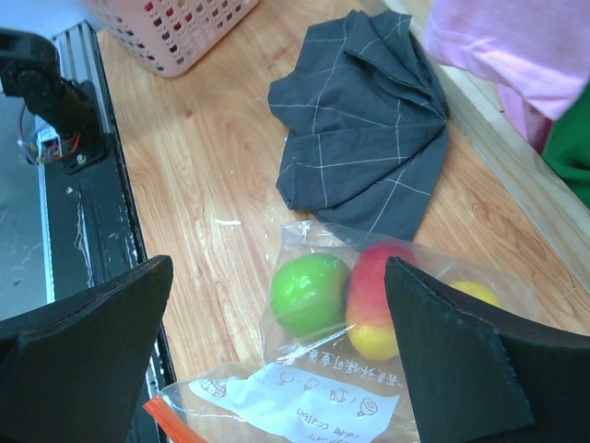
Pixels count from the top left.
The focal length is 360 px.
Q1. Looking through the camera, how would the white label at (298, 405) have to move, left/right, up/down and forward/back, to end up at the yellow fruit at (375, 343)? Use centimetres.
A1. 5.7 cm right, 2.5 cm up and 3.8 cm forward

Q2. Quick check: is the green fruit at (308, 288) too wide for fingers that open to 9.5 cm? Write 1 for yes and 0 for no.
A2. 0

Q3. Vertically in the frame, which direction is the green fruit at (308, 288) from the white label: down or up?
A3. Up

